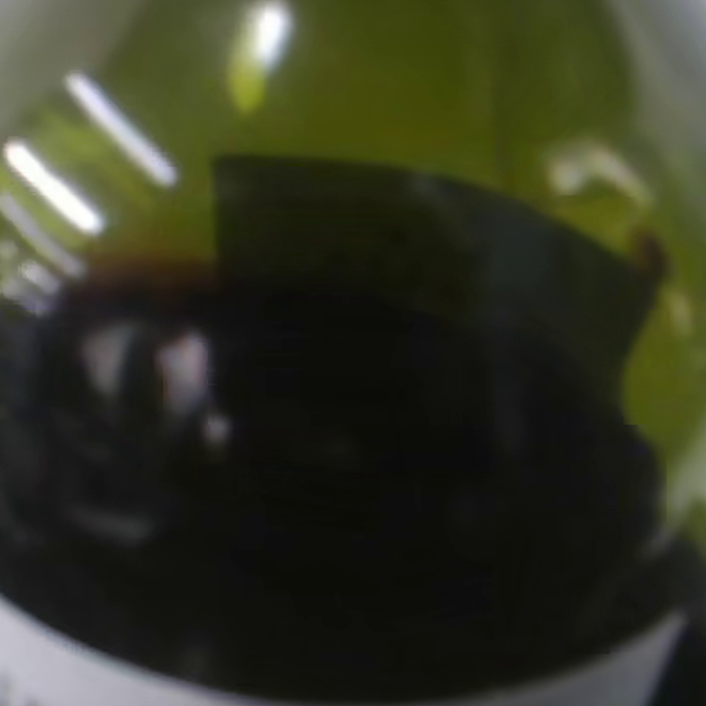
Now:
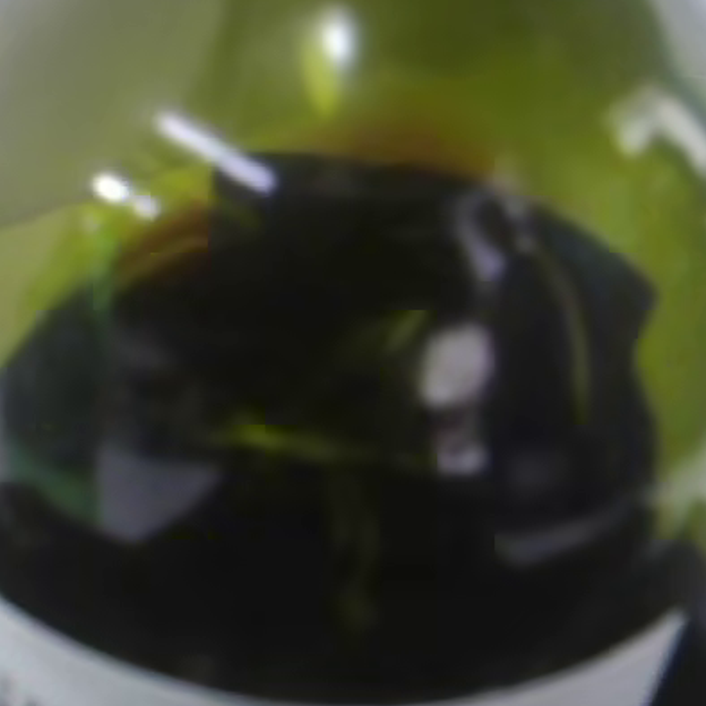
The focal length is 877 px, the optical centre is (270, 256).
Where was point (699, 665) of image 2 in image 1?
on the gripper
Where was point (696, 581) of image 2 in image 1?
on the gripper
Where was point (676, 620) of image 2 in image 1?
on the gripper
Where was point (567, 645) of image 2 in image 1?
on the gripper
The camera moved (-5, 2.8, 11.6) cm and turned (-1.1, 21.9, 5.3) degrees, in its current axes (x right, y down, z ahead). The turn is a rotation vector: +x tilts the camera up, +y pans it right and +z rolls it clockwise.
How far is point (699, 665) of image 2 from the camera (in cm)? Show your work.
Match in image 1: it moves with the camera, so can't triangulate
Depth ≈ 6.8 cm
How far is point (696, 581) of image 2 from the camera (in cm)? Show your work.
Match in image 1: it moves with the camera, so can't triangulate
Depth ≈ 8.2 cm
